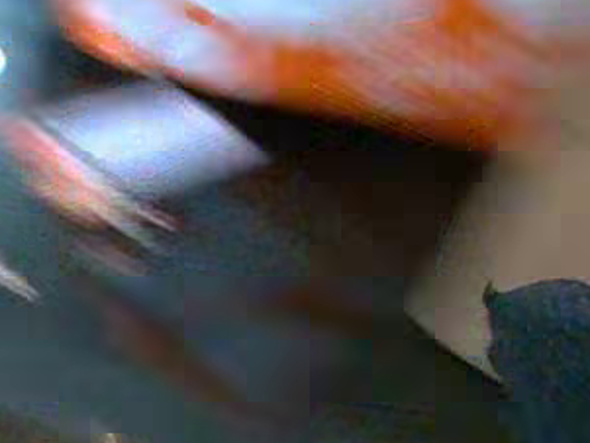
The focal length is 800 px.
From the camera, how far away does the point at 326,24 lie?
40.1cm

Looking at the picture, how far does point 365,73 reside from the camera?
16.49 inches

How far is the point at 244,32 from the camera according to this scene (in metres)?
0.408

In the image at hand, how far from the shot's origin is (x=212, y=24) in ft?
1.338

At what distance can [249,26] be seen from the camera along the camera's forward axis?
0.406 metres

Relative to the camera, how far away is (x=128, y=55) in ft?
1.428

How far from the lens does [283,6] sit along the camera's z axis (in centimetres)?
39.7

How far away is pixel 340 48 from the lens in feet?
1.343
